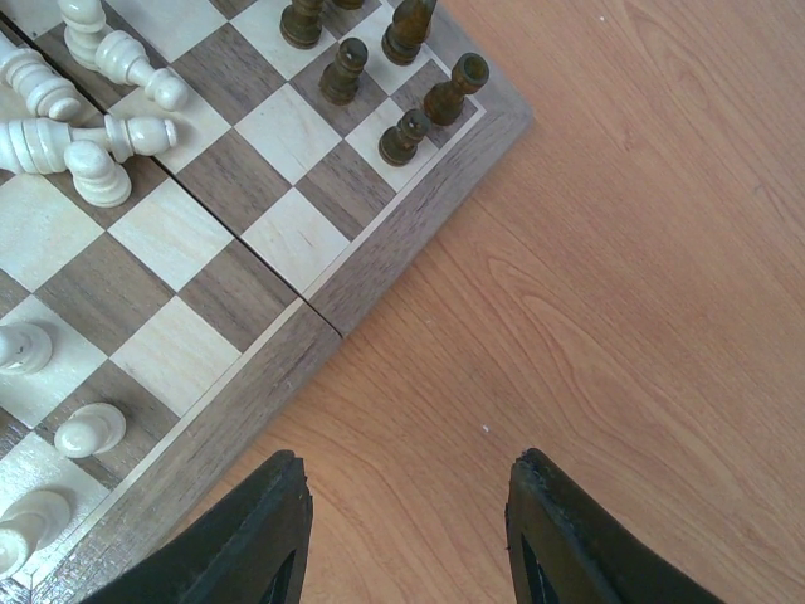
claw alignment to the board at (260, 235) = 55 millimetres left, 15 millimetres up.
approach-axis distance from the fingertips to the board at (260, 235) = 102 millimetres.
